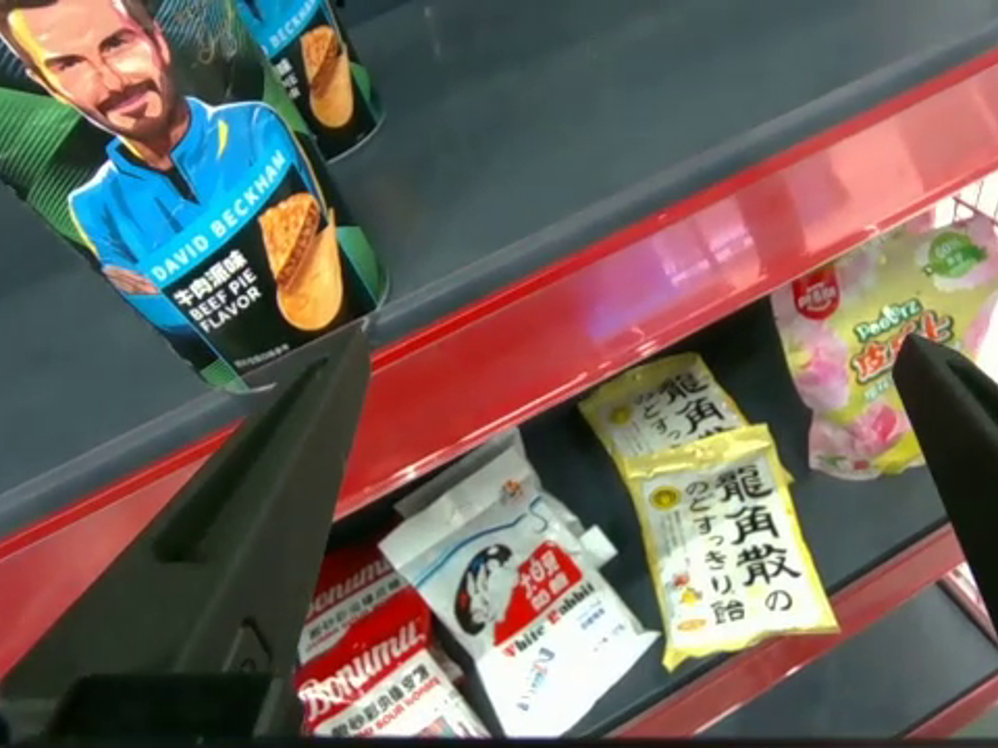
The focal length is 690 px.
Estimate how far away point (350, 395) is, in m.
0.12
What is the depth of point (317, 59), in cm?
26.7
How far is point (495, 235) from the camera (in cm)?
21.7
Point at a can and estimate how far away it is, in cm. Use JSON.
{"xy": [113, 100], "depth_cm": 14.3}
